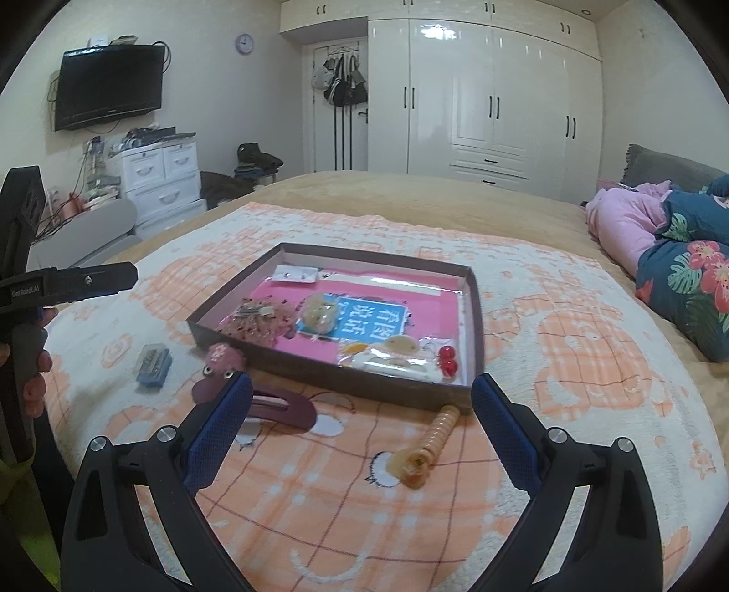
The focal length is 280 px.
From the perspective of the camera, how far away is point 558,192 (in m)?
2.077

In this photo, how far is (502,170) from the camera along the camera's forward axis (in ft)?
7.172

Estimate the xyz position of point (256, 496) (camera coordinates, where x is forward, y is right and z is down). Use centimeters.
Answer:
(14.7, -7.3, 13.6)

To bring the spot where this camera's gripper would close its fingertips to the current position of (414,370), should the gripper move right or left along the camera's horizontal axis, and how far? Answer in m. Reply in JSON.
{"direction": "right", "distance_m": 0.042}

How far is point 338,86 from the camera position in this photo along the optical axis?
254.2cm

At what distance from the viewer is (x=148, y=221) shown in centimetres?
113.3

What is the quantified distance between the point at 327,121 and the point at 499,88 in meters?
2.015

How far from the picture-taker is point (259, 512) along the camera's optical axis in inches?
5.39

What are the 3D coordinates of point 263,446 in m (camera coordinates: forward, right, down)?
(0.186, -0.077, 0.114)

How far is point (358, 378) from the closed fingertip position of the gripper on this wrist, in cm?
9.8

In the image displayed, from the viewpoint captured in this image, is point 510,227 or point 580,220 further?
point 580,220

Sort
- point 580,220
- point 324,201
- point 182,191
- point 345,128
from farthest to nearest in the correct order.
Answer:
point 345,128 > point 182,191 > point 580,220 > point 324,201

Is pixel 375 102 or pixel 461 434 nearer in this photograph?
pixel 461 434

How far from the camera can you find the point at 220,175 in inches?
62.28

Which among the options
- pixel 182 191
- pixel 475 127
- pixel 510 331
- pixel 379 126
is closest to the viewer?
pixel 510 331

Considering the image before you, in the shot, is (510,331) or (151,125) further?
(151,125)

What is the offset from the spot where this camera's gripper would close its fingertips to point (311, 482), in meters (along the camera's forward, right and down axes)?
(0.033, -0.036, 0.092)

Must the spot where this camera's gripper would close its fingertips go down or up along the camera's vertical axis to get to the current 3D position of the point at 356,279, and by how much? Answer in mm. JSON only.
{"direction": "up", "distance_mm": 65}

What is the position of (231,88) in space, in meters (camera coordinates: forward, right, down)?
(1.713, -1.137, -1.834)

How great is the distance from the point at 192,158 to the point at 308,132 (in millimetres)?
2100

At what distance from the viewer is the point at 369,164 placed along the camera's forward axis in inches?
100.29

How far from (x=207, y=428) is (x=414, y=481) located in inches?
6.12

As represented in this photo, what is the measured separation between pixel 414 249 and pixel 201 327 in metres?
0.379

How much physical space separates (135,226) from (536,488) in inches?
64.47

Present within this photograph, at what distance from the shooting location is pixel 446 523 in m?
0.132

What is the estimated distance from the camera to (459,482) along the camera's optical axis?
6.28 inches

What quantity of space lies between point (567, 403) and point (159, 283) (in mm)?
606
